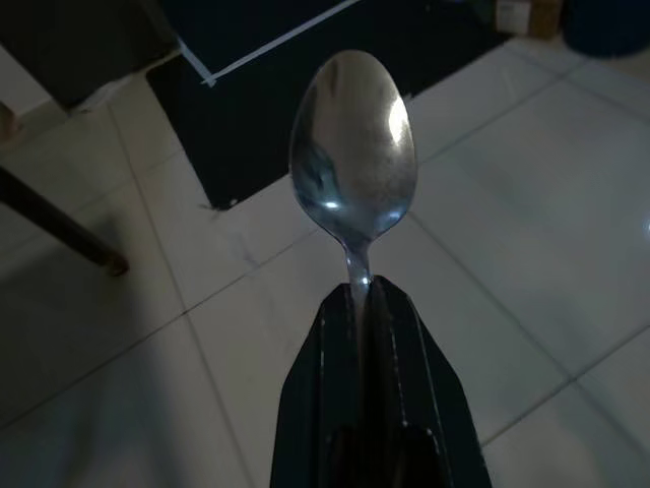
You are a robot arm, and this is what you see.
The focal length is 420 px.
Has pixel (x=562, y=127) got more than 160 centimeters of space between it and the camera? nope
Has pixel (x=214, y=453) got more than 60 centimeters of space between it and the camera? yep
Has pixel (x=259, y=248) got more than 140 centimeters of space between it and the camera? nope
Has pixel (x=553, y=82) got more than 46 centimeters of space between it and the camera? yep
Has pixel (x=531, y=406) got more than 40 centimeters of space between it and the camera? yep
